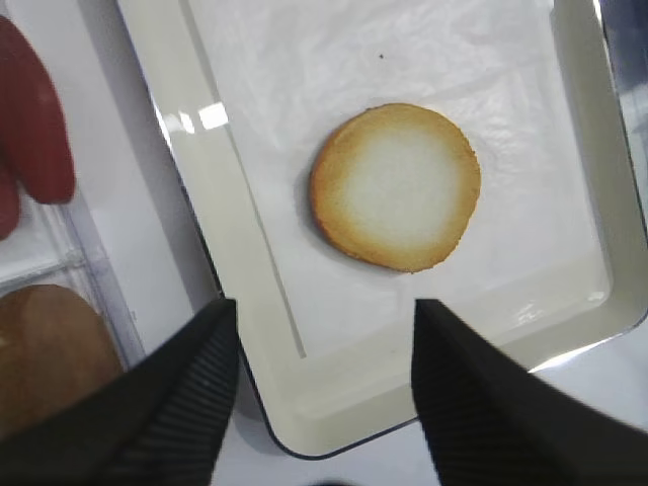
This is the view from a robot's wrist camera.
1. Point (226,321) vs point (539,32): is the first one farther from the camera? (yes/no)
No.
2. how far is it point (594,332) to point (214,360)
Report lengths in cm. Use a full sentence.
Point (594,332) and point (214,360) sit about 29.7 cm from each other.
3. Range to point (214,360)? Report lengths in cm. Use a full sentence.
Seen from the camera, point (214,360) lies at a depth of 9.7 cm.
